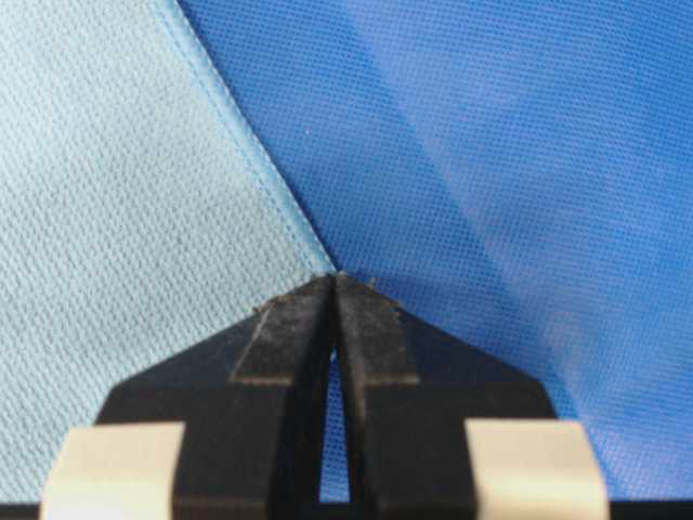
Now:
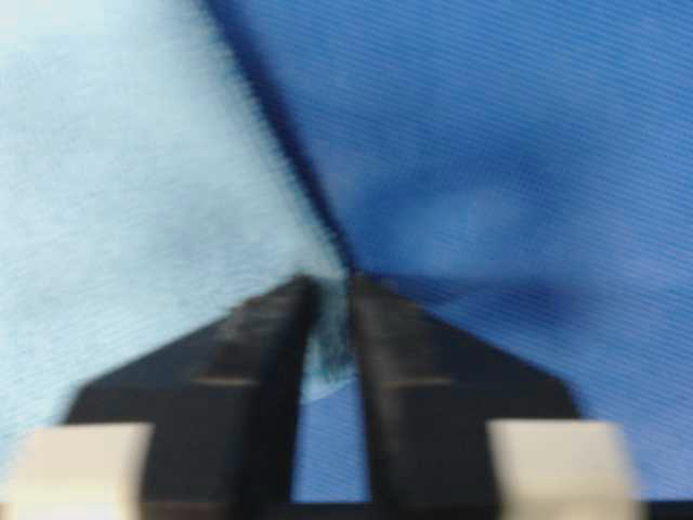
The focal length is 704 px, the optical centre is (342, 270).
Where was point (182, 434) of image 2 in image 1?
on the gripper
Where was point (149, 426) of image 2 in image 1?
on the gripper
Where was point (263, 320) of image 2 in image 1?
on the gripper
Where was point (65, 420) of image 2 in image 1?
on the gripper
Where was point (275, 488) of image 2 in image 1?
on the gripper
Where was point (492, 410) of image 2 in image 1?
on the gripper
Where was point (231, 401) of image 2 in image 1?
on the gripper
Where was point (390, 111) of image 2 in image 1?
out of view
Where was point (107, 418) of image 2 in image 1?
on the gripper
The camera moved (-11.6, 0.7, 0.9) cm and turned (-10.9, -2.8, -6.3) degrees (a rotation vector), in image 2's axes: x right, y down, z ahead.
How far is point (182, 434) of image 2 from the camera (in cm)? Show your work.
In image 1: it moves with the camera, so can't triangulate
Depth ≈ 7.8 cm
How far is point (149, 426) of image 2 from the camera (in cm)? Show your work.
In image 1: it moves with the camera, so can't triangulate
Depth ≈ 7.9 cm
